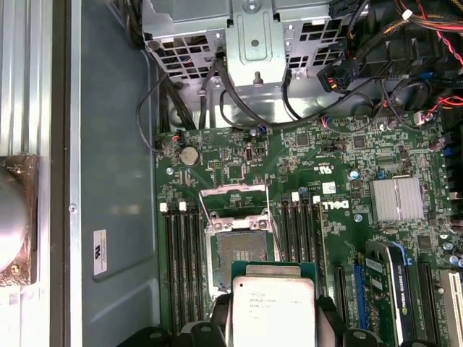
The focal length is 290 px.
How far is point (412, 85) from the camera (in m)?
0.281
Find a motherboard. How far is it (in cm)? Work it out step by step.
Location: (352, 204)
Endpoints: (158, 235), (454, 231)
Span in the image = sqrt((454 - 158)^2 + (235 - 231)^2) = 296 px
Physical span ≈ 30.2 cm
Depth = focal length * physical span / span in the image = 290 * 30.2 / 296 = 29.6 cm
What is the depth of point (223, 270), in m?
0.297
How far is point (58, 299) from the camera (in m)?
0.160
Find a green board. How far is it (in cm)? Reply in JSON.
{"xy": [311, 160], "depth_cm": 30.2}
